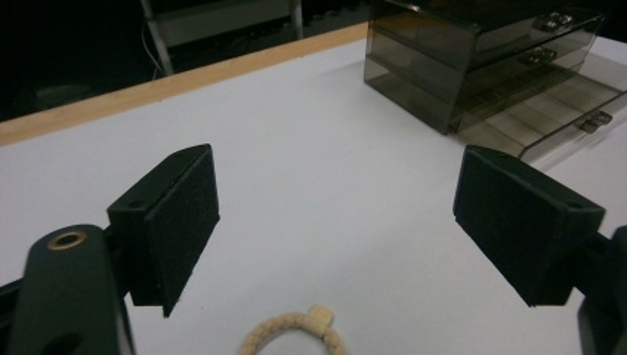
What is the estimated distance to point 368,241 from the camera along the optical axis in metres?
0.24

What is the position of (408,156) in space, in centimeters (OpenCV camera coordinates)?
(9.1, -2.1, 30.7)

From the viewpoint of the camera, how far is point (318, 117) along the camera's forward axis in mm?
357

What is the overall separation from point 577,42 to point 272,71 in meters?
0.36

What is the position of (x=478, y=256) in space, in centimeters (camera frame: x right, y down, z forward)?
(11.7, 5.6, 22.6)

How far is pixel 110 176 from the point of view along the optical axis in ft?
0.99

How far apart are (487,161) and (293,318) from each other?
0.15 meters

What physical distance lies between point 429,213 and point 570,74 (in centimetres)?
29.6

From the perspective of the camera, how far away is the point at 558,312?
196mm

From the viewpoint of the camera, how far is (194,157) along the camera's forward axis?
9.2 cm

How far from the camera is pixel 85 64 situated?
159.8 centimetres

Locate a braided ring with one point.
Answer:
(293, 333)

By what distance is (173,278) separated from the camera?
78 millimetres

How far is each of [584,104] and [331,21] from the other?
2326mm

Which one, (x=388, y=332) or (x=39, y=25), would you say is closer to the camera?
(x=388, y=332)

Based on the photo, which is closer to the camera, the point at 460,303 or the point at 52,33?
the point at 460,303

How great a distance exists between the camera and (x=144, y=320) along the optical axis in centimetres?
20.4

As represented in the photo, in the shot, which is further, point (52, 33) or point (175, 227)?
point (52, 33)
